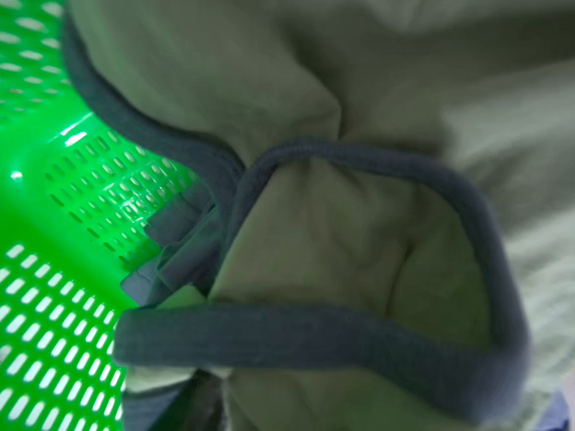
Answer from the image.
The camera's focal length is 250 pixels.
How far ahead, along the approach direction, is the green basket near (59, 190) from the gripper fingers in centimetres? Roughly is fine. Format: JSON
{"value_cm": 6}
Need the left-right offset of the green basket wrt the fingertips. In centimetres, please. Roughly is fine. Format: JSON Positive means left.
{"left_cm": 13}
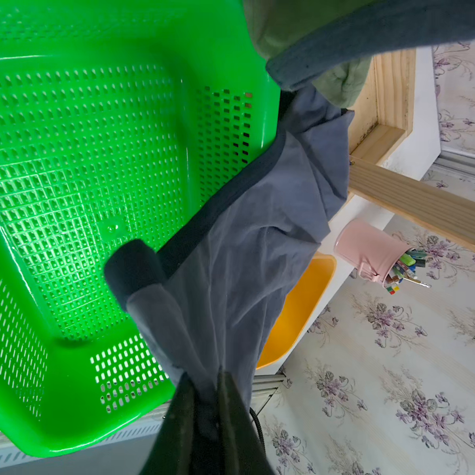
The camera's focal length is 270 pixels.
How far ahead, along the approach direction, is the green basket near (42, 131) from the gripper fingers in centimetres? Roughly is fine. Format: JSON
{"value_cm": 17}
Need the left-right offset of the green basket wrt the fingertips. In centimetres, please. Roughly is fine. Format: JSON Use signs: + is left.
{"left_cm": 13}
